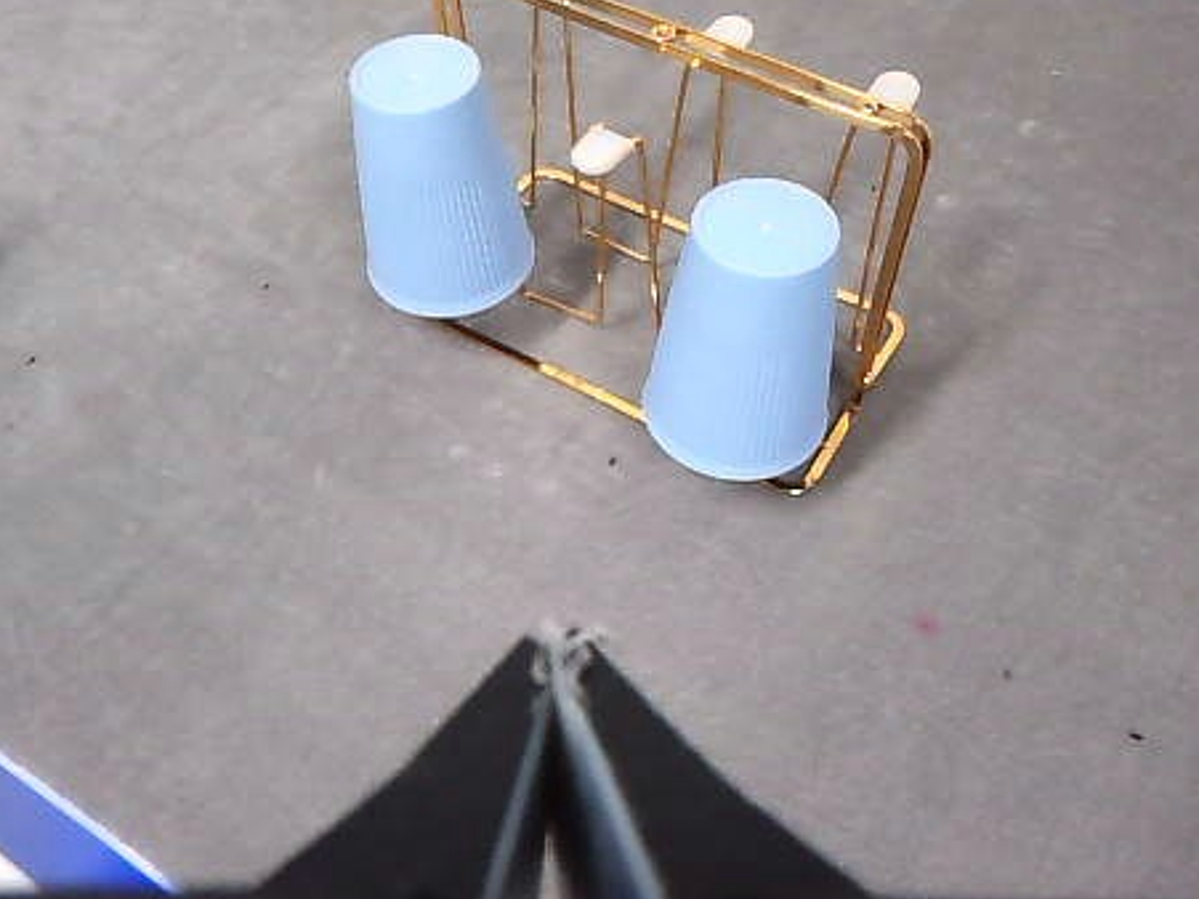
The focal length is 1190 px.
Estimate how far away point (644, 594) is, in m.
0.525
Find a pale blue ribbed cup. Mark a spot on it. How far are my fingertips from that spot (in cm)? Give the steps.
Where the fingertips would meet: pixel (565, 663), depth ≈ 13.4 cm
Pale blue ribbed cup: pixel (447, 235), depth ≈ 52.7 cm
Forward = object depth - fingertip depth = 52.7 - 13.4 = 39.3 cm
Right of the fingertips ≈ -5.2 cm
Down from the fingertips ≈ -11.3 cm
Total distance = sqrt(forward^2 + right^2 + down^2) = sqrt(39.3^2 + (-5.2)^2 + (-11.3)^2) = 41.2 cm
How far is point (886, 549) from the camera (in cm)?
53.6
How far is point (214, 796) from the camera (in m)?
0.475
